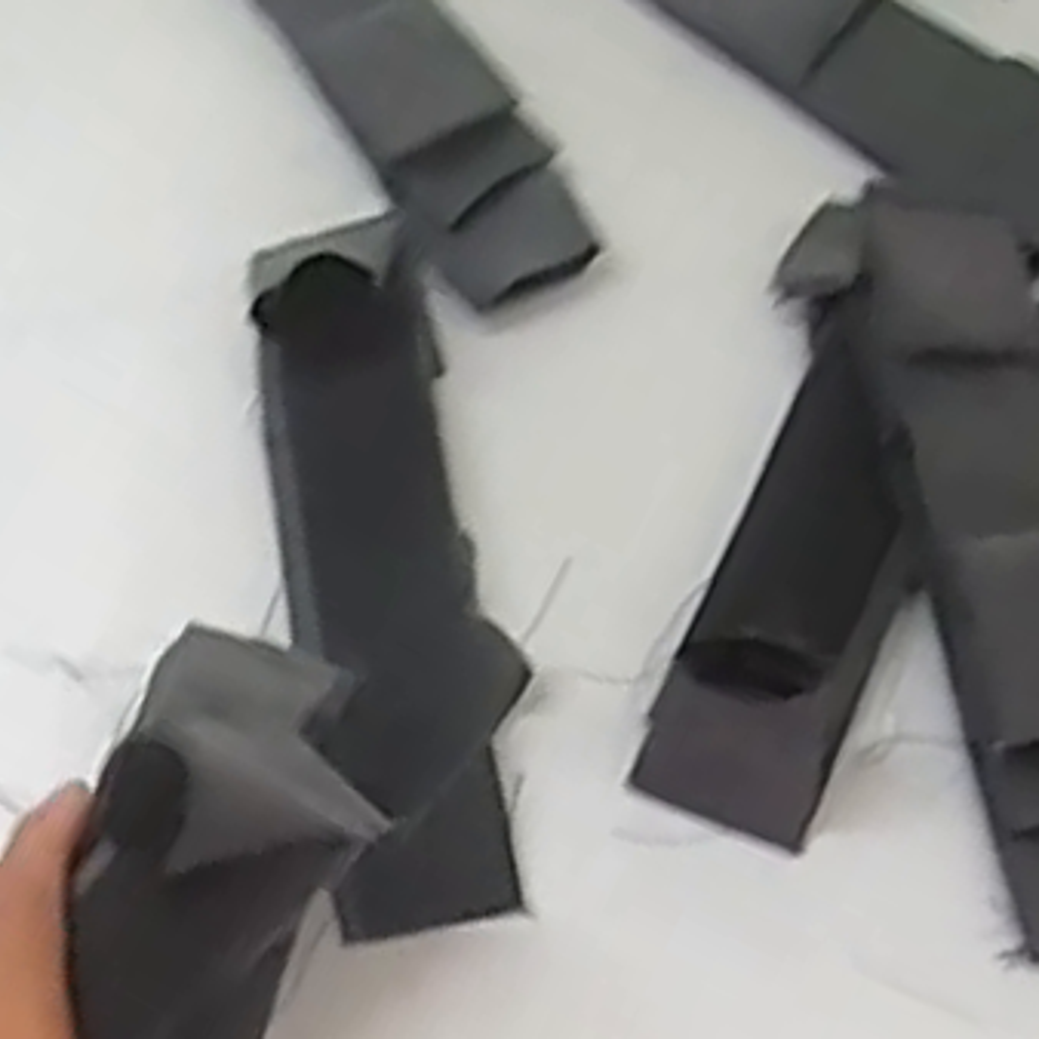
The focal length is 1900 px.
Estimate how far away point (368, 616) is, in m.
0.455
